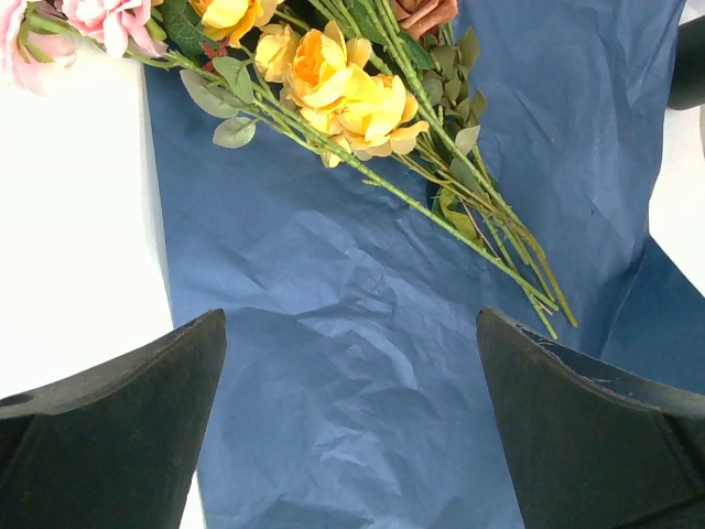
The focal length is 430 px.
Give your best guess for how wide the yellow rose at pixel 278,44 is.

2.2 centimeters.

